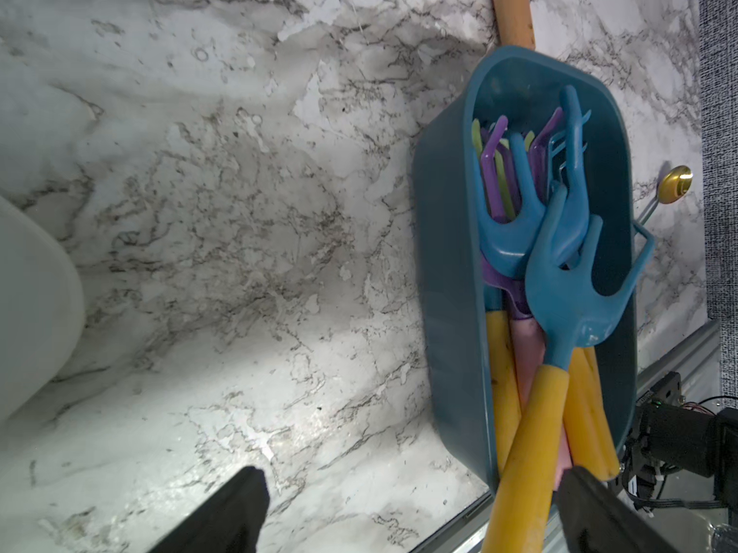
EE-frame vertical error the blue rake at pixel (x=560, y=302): Up 0.4 centimeters
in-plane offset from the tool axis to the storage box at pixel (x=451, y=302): Right 2.4 centimeters / up 0.5 centimeters
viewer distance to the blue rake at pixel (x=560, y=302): 18.1 centimeters
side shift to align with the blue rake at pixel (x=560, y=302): Right 8.5 centimeters
